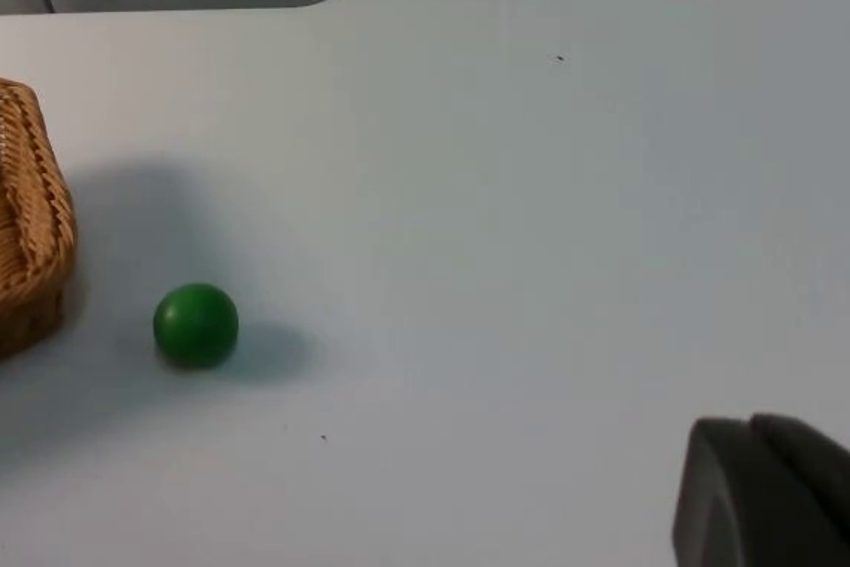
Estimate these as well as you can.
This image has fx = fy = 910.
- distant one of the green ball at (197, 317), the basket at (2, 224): the basket
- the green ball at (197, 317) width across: 4 cm
